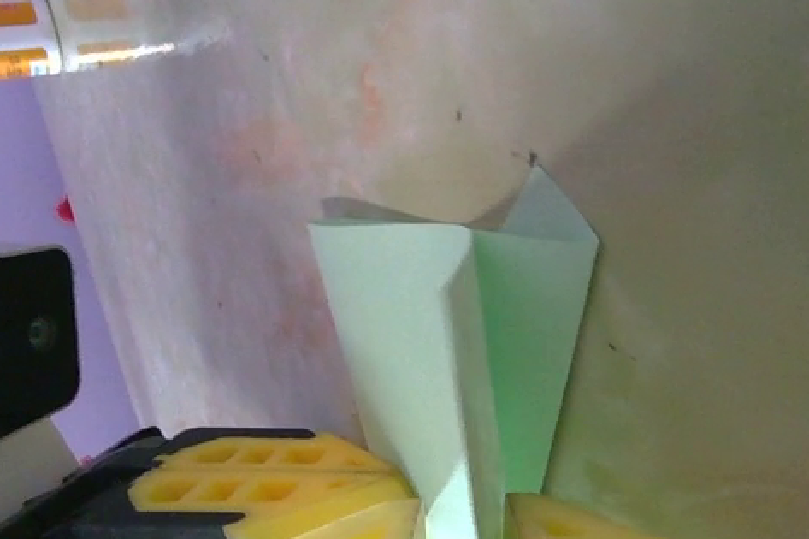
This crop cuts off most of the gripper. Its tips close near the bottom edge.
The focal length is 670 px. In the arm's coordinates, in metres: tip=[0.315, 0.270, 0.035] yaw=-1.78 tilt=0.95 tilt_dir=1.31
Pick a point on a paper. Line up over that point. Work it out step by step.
Paper: at (455, 351)
Going straight down, the gripper lands at: (576, 463)
Error right in the image ≈ -0.022 m
Error up in the image ≈ 0.013 m
Image right, in the arm's axes = (cos(yaw), sin(yaw)) = (cos(-1.78), sin(-1.78)) = (-0.208, -0.978)
Image up, in the arm's axes = (-sin(yaw), cos(yaw)) = (0.978, -0.208)
Move = error right * image right + error up * image up = -0.022 * (-0.208, -0.978) + 0.013 * (0.978, -0.208) = (0.017, 0.019) m
Goal = tip + move = (0.315, 0.270) + (0.017, 0.019) = (0.332, 0.289) m
Length of the move = sqrt(0.017^2 + 0.019^2) = 0.025 m
Lined up already (within 0.02 m)? 0.025 >= 0.02, so no
